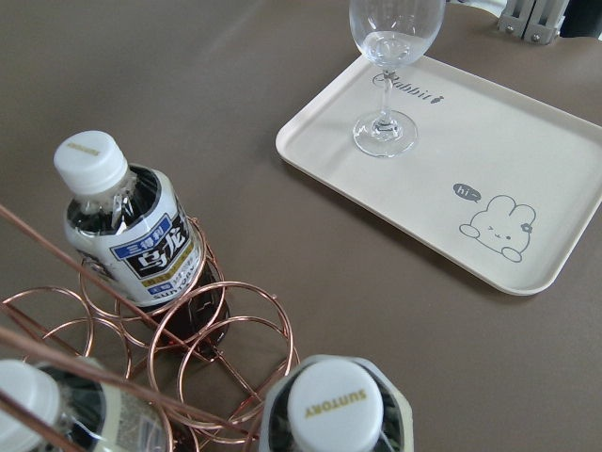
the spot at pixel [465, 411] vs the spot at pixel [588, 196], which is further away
the spot at pixel [588, 196]

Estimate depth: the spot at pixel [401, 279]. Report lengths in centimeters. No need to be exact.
39 centimeters

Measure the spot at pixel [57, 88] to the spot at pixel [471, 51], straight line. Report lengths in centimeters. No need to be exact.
54 centimeters

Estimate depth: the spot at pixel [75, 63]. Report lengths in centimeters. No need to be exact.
61 centimeters

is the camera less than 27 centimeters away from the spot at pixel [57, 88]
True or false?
false

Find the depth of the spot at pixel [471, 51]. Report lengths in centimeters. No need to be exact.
54 centimeters

